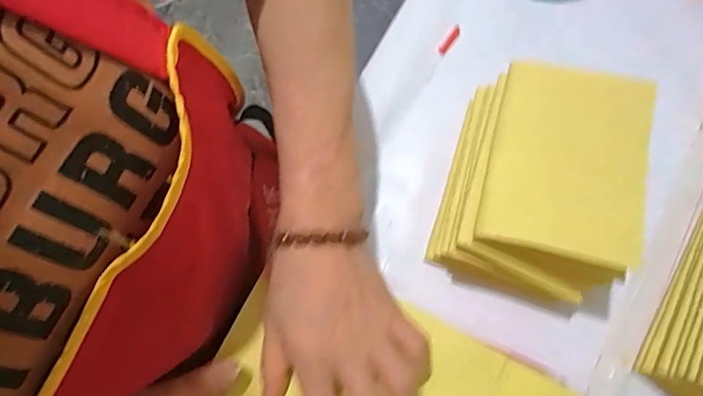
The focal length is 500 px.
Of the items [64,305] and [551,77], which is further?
[551,77]

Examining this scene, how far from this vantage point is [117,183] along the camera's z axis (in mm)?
189

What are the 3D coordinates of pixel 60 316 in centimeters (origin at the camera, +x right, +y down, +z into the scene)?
(-10.7, 4.4, 18.4)

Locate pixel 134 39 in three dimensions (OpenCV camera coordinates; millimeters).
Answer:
(-81, -59, 187)

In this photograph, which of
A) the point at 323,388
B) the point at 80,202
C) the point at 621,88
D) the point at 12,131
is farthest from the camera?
the point at 621,88

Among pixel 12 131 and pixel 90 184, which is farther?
pixel 90 184

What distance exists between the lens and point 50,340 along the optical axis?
0.603ft

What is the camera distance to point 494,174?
40.4 centimetres

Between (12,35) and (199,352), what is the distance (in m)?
0.22

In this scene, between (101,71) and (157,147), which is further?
(157,147)

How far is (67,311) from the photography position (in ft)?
0.61

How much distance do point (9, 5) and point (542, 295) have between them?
1.268ft

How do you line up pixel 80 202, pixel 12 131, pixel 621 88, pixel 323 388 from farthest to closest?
pixel 621 88
pixel 323 388
pixel 80 202
pixel 12 131

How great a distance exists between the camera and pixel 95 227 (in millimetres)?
186

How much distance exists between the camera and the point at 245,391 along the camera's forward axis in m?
0.31

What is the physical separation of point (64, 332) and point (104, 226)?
42mm

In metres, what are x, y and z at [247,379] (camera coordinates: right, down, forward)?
(-0.064, 0.112, 0.310)

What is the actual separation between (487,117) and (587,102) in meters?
0.08

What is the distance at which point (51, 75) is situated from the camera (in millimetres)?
162

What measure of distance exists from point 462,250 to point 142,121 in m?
0.26

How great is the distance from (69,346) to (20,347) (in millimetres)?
16

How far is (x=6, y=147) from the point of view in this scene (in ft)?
0.52

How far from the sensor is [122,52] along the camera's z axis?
18.1cm
